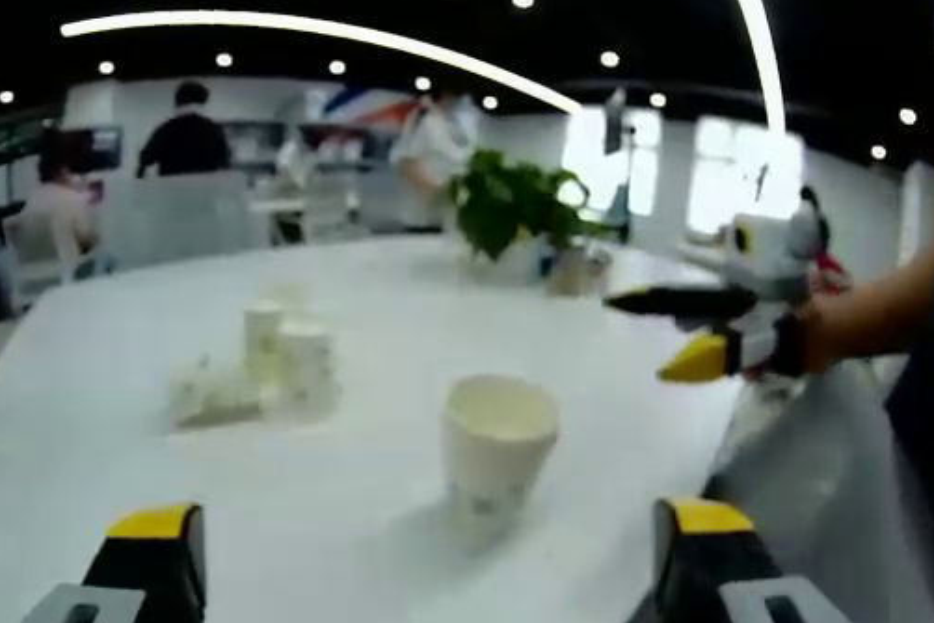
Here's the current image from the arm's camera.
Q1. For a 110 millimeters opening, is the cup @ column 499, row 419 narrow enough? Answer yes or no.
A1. Yes.

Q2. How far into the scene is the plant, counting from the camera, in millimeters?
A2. About 763 millimeters.

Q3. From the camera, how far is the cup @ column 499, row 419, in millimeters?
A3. About 248 millimeters.

